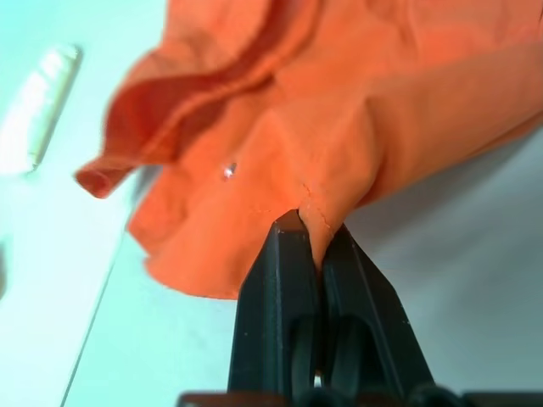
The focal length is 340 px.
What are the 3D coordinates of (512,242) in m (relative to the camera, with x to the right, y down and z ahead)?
(0.097, 0.016, 0.132)

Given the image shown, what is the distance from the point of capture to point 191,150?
0.225 m

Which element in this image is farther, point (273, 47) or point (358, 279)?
point (273, 47)

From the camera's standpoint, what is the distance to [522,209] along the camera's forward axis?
0.133 meters

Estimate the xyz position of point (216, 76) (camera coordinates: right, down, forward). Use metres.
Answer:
(-0.033, -0.079, 0.210)

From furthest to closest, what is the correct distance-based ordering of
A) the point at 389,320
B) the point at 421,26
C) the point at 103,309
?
the point at 103,309 > the point at 421,26 > the point at 389,320

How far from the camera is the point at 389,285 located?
67mm

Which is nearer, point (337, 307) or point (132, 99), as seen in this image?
point (337, 307)

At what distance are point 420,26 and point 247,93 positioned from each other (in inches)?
4.06

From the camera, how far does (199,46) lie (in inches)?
8.43

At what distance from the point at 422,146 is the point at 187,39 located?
18.5cm

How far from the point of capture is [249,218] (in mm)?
127

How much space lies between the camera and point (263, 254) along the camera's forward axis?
7.1cm

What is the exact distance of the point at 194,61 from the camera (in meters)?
0.209

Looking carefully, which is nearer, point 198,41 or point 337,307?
point 337,307

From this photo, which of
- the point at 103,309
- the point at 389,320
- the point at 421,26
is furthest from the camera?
the point at 103,309

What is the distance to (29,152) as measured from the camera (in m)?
0.379

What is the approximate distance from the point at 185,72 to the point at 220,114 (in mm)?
32

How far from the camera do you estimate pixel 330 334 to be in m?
0.065

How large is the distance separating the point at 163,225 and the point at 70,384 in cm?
16.4

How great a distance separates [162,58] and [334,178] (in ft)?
0.585

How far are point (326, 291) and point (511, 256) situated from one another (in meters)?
0.106

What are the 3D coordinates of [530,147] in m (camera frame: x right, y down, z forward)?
(0.104, -0.022, 0.132)
